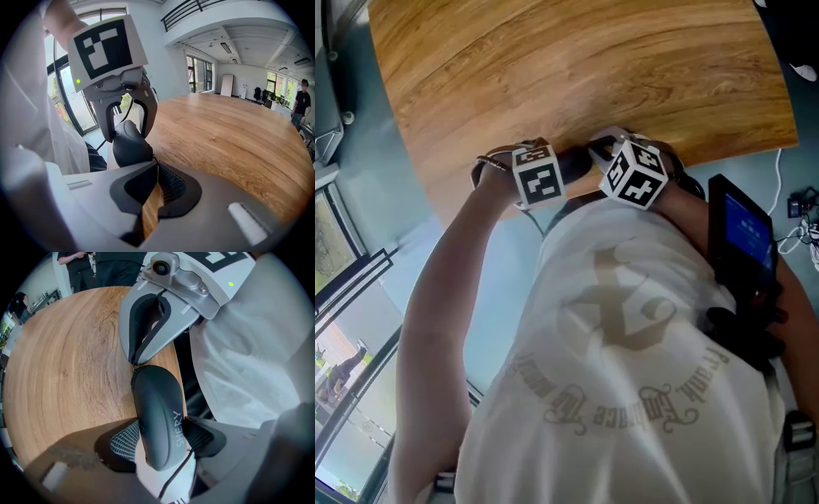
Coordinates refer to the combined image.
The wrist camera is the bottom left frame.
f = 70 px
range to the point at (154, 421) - 7.4 cm
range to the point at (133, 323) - 7.9 cm
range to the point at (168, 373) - 9.6 cm
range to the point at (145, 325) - 9.9 cm
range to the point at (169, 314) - 6.7 cm
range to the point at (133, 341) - 8.9 cm
